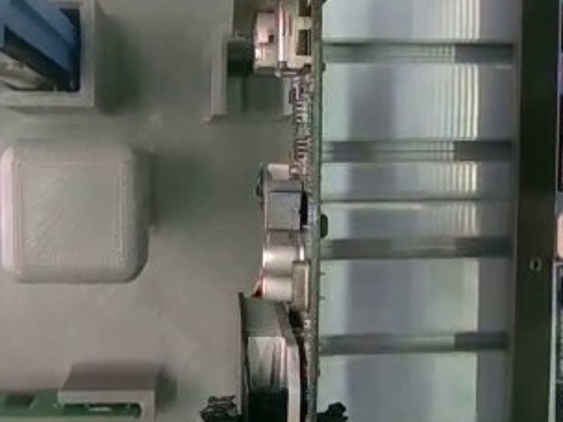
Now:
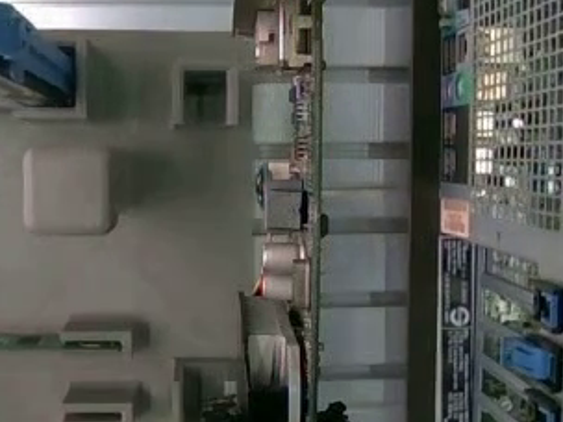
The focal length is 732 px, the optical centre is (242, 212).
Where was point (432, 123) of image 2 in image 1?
[544, 114]
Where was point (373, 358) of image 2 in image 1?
[459, 416]
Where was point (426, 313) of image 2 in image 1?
[535, 362]
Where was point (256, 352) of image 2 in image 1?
on the gripper
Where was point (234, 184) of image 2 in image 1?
hidden
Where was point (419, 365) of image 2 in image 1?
out of view
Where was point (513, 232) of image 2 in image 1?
out of view
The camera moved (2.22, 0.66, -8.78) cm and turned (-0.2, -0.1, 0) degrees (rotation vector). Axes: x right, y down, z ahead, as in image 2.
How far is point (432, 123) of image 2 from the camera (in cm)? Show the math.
Match in image 1: (544, 114)
Lens distortion: small
With the camera's turn undone = (544, 114) rotated by (0.2, 0.1, 0) degrees = (546, 111)
Shift in x = 546 − 432 = 114 px
Pixels from centre = 546 − 242 = 304 px
Depth = (focal length × move right − pixels from centre × move ahead) ÷ shift = (732 × 2.22 − 304 × (-8.78)) ÷ 114 = (1625.04 − (-2669.12)) ÷ 114 = 4294.16 ÷ 114 = 37.7 cm
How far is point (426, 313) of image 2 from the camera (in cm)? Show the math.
Match in image 1: (535, 362)
Lens distortion: small
With the camera's turn undone = (535, 362) rotated by (0.2, 0.1, 0) degrees = (536, 359)
Shift in x = 536 − 426 = 110 px
Pixels from centre = 536 − 242 = 294 px
Depth = (focal length × move right − pixels from centre × move ahead) ÷ shift = (732 × 2.22 − 294 × (-8.78)) ÷ 110 = (1625.04 − (-2581.32)) ÷ 110 = 4206.36 ÷ 110 = 38.2 cm
